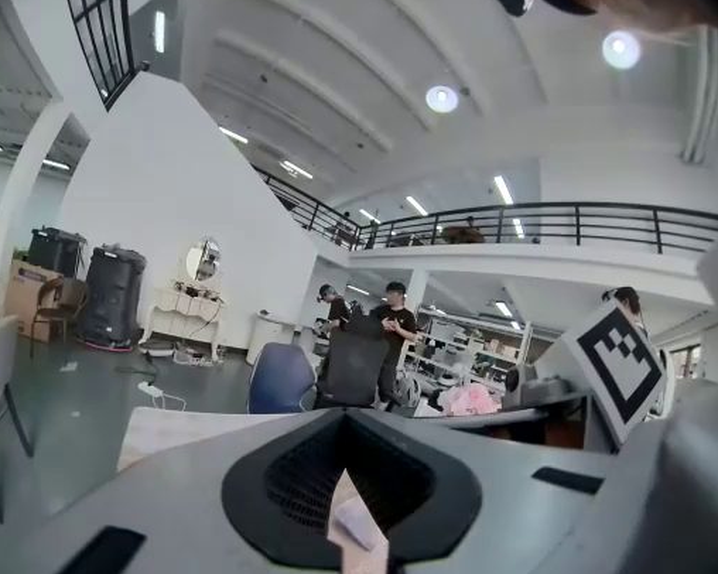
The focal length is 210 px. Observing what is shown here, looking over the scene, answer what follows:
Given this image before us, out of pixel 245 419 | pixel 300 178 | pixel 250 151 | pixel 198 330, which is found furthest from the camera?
pixel 300 178

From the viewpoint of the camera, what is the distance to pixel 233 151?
239.4 centimetres

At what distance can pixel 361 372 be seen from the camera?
4.972 ft

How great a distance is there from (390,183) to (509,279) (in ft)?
13.90

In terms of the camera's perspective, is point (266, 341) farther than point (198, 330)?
Yes

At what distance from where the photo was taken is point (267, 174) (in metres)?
4.10

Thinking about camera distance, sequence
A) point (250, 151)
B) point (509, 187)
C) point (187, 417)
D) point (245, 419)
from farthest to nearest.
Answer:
point (250, 151), point (509, 187), point (245, 419), point (187, 417)

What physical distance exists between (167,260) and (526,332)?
15.053 ft

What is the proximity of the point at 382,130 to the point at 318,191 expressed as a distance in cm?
348.6

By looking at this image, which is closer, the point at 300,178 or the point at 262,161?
the point at 262,161

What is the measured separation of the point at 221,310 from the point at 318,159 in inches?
242.25

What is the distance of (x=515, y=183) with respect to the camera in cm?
465.2

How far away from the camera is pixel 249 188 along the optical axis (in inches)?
102.93

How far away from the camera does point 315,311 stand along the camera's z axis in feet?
20.44

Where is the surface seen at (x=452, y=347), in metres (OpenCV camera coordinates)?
(1.571, 0.972, 3.340)

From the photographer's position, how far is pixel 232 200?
97.25 inches

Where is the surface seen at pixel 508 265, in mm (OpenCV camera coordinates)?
(2207, -354, 2878)

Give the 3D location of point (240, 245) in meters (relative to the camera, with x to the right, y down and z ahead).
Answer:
(-1.569, -0.587, 2.608)

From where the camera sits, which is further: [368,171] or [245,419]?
[368,171]

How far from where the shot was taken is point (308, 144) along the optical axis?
19.116 ft

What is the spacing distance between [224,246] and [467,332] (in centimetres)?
393.9

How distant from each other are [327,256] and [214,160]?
128.62 inches

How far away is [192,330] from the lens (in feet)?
6.78
